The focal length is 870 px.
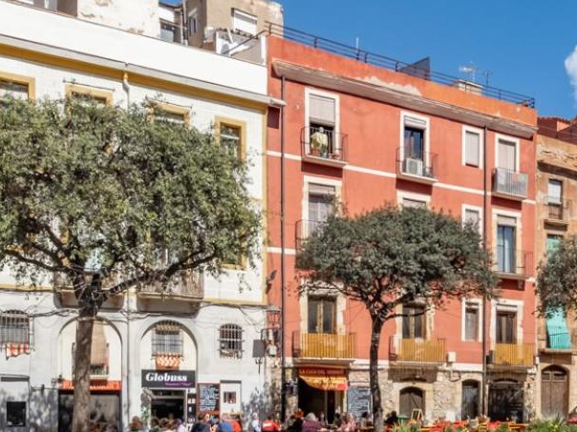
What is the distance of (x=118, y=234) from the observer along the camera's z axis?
16635mm

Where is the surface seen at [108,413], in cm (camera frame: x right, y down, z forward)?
(-502, 555, 2504)

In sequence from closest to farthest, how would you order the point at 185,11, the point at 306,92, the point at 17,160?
the point at 17,160 < the point at 306,92 < the point at 185,11

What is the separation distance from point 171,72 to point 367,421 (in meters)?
12.0

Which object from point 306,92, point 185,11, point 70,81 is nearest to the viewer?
point 70,81

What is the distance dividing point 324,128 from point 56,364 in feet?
39.6

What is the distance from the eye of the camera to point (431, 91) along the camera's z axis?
108ft

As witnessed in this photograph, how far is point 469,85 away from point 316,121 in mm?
9048

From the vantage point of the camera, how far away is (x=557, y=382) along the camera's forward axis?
115ft

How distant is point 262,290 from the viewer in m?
28.0

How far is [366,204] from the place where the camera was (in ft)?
101

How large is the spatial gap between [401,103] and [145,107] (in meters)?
14.9

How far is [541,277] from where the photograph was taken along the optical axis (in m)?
31.8

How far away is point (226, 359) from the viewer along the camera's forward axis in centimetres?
2692

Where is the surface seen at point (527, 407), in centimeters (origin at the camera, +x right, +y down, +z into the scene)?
(935, 748, 3358)

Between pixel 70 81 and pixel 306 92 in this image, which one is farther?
pixel 306 92

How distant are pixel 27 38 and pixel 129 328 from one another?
8.62 m

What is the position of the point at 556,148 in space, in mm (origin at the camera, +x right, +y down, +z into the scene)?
(11521, -2915, 36692)

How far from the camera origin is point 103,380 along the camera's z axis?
25.0 metres

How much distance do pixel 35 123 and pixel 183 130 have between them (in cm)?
278

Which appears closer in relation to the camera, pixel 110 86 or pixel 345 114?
pixel 110 86

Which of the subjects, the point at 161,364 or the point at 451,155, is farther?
the point at 451,155

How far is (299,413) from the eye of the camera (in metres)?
23.5
